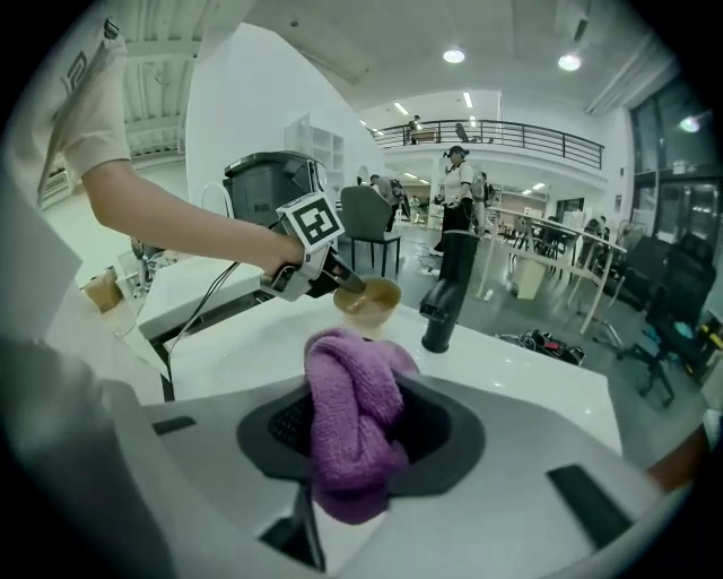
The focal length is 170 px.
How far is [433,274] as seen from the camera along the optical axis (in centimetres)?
162.8

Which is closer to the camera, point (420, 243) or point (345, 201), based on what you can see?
point (345, 201)

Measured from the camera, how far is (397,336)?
277 millimetres

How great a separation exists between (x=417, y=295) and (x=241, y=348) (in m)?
1.21

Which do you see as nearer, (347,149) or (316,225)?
(316,225)

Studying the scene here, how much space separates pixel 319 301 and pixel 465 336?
0.30 m

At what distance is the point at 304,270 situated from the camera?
8.91 inches

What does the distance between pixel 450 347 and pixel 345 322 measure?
0.18 metres

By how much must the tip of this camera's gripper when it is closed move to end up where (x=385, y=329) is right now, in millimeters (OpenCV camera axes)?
(48, 24, 184)

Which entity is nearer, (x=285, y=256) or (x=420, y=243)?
(x=285, y=256)

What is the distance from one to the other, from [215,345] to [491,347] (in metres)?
0.48

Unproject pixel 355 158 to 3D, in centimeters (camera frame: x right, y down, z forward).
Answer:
(-12.5, -224.9, 259.0)

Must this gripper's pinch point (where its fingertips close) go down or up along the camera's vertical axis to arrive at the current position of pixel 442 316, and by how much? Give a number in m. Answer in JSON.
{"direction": "up", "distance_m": 0.025}

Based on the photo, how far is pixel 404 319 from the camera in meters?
0.31

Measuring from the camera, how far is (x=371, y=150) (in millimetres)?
2955

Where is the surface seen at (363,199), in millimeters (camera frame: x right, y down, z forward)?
(6, -598, 1100)

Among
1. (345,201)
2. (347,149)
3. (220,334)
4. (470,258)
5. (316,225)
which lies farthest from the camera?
(347,149)

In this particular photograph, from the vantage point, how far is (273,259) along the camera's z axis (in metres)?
0.22

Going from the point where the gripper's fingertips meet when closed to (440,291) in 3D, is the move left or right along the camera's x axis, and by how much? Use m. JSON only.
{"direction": "right", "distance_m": 0.086}

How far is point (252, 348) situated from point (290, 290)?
0.421 ft

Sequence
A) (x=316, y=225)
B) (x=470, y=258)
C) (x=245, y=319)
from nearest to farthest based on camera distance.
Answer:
1. (x=470, y=258)
2. (x=316, y=225)
3. (x=245, y=319)

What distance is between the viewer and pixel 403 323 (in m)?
0.30

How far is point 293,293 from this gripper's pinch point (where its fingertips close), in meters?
0.17

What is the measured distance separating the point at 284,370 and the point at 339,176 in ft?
9.30

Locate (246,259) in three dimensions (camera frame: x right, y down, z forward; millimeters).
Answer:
(-160, -36, 207)

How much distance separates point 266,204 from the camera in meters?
0.87

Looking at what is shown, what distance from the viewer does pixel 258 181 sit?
0.82 meters
